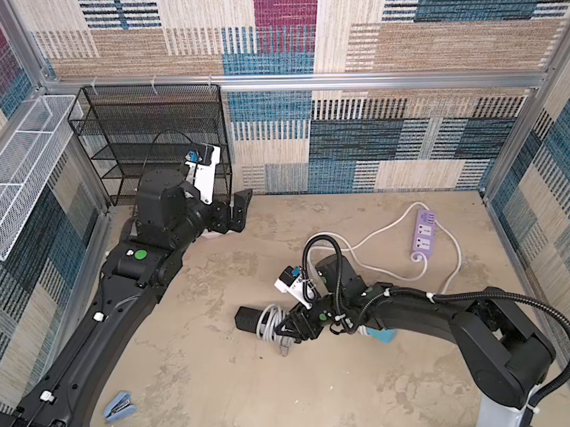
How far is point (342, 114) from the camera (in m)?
1.06
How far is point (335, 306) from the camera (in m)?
0.73
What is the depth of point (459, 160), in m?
1.18
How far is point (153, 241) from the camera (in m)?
0.56
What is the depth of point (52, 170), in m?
0.82
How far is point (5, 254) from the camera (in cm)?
67.5
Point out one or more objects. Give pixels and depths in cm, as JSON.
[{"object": "black wire mesh shelf", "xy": [131, 134], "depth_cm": 110.2}, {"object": "blue stapler", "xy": [122, 407], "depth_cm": 82.1}]
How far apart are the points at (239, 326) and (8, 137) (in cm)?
61.9
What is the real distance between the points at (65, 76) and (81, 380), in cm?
80.0
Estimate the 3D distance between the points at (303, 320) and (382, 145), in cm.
60.3
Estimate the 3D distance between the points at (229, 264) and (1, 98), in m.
0.62
